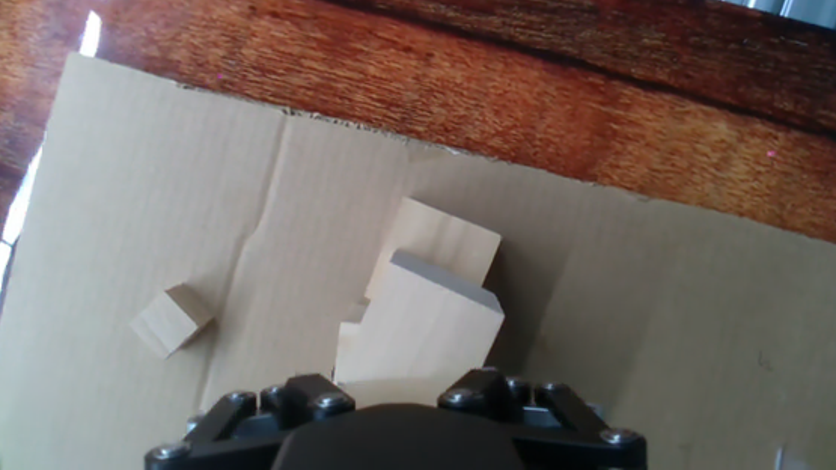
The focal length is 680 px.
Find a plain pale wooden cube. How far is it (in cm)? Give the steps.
Location: (173, 318)
Endpoints: (153, 301), (191, 338)
Apparent span = sqrt((191 - 153)**2 + (338 - 301)**2) = 53 px
Physical span ~ 3.2 cm
Depth = focal length * physical span / apparent span = 680 * 3.2 / 53 = 41.1 cm
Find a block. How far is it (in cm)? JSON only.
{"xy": [431, 321], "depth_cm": 31.4}
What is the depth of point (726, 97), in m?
0.431
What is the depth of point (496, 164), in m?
0.433
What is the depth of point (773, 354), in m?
0.424
